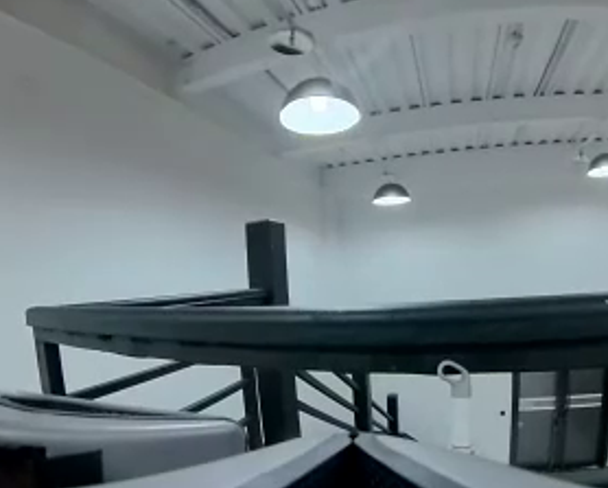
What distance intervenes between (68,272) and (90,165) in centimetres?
76.4

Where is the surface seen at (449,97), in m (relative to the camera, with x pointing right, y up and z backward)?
(1.692, 1.811, -3.582)

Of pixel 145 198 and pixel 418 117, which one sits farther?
pixel 418 117

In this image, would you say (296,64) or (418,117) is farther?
(418,117)

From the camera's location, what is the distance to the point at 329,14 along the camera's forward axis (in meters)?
2.27

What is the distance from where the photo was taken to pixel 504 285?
4815mm

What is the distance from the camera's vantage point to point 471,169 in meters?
5.18

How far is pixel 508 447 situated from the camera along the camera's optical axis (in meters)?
4.23

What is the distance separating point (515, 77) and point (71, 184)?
13.851ft

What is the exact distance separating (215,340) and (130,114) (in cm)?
272.4

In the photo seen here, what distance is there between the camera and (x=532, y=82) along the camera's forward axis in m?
3.02

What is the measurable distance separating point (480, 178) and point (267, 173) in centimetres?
354.4

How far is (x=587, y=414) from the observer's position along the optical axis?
396.3cm

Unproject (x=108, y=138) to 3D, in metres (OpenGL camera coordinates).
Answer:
(-1.489, 0.798, -2.360)

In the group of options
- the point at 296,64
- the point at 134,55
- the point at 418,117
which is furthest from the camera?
the point at 418,117

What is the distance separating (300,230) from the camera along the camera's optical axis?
5.20 metres

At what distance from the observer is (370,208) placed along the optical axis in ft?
19.33

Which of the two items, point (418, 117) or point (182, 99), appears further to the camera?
point (418, 117)

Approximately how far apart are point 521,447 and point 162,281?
20.118ft

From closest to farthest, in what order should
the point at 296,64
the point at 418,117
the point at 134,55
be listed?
the point at 134,55, the point at 296,64, the point at 418,117

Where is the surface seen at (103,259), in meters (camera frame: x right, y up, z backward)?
(-1.475, -0.092, -2.316)

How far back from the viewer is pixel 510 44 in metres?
2.50

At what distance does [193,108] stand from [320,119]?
5.373ft
